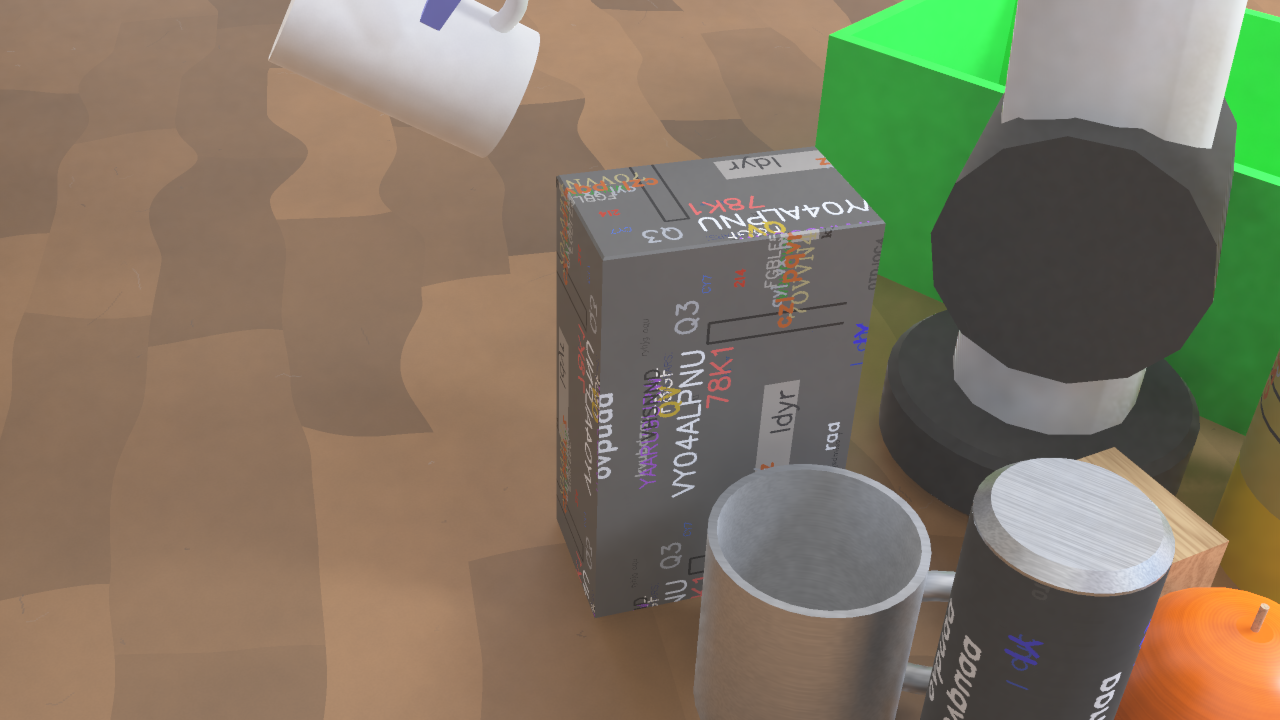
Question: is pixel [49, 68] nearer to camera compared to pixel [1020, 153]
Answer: No

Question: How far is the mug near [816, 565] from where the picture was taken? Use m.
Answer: Roughly 0.476 m.

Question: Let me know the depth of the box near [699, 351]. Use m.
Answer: Somewhere near 0.436 m.

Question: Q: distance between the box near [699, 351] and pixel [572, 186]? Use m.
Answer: It's about 0.070 m.

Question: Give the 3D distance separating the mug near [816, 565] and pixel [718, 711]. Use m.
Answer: Around 0.067 m, point to point.

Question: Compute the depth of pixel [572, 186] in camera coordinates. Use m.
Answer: Maybe 0.440 m.

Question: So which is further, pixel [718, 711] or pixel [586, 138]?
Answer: It would be pixel [586, 138].

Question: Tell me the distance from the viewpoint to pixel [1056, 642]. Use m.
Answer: It's about 0.345 m away.

